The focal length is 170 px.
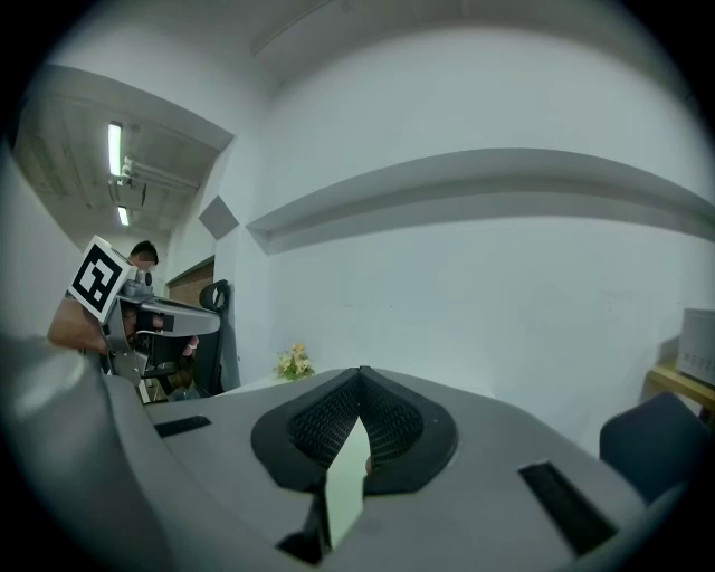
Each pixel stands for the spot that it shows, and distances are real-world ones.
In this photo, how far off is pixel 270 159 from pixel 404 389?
1.156 m

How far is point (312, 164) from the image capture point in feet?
1.963

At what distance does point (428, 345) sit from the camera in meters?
0.531

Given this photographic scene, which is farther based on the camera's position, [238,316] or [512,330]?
[238,316]

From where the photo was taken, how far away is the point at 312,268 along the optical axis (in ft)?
2.521

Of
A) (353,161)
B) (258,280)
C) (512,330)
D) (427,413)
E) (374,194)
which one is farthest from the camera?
(258,280)

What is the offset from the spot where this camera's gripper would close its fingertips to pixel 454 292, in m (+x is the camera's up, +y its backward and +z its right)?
(0.037, -0.399, 0.312)

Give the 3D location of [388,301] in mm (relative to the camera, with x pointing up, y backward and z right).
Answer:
(-51, -602, 103)

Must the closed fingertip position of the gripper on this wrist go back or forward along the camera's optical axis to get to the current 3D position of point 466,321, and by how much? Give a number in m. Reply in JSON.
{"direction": "forward", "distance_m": 0.376}

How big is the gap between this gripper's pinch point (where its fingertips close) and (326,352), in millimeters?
663

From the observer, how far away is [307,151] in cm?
61.8

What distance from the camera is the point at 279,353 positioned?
85.3 cm

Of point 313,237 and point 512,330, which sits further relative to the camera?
point 313,237

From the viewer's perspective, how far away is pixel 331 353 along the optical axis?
70.1cm

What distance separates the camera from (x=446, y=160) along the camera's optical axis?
40.5cm

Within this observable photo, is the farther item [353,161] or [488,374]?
[353,161]

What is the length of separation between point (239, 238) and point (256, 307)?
0.395 meters

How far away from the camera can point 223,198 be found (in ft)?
2.269

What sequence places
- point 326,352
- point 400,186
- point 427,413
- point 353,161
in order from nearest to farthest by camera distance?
point 427,413 → point 353,161 → point 400,186 → point 326,352

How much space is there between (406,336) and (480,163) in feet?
2.052

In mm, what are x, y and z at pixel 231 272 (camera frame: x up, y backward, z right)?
(82, -790, -695)

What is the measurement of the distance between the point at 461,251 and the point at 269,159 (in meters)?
1.082

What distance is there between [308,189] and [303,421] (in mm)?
716

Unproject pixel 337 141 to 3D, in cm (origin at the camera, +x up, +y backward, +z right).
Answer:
(58.0, -54.7, -8.6)

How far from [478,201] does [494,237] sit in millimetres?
136

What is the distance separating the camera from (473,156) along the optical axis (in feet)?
1.215

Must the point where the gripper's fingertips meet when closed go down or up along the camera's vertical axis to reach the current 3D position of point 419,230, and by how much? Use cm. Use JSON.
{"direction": "up", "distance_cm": 25.2}
